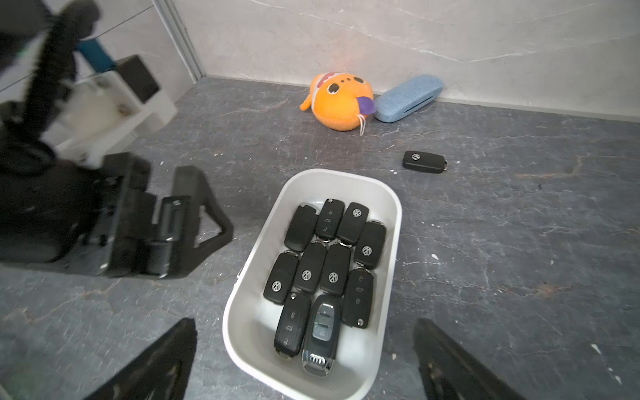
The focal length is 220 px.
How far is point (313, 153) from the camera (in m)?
0.45
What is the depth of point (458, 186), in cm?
36.2
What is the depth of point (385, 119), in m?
0.45
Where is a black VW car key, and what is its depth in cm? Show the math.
Pixel: (358, 292)
Edges: (344, 295), (372, 299)
Apparent span = sqrt((372 - 344)^2 + (299 - 295)^2) = 28 px
Physical span ≈ 3.4 cm
Depth = focal length * physical span / apparent span = 220 * 3.4 / 28 = 26.7 cm
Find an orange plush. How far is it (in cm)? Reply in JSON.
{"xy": [338, 100], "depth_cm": 40.1}
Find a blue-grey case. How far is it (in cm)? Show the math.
Pixel: (410, 96)
Edges: (374, 115), (440, 80)
Apparent span = sqrt((440 - 374)^2 + (115 - 80)^2) = 75 px
Physical span ≈ 15.7 cm
Depth = focal length * physical span / apparent span = 220 * 15.7 / 75 = 46.1 cm
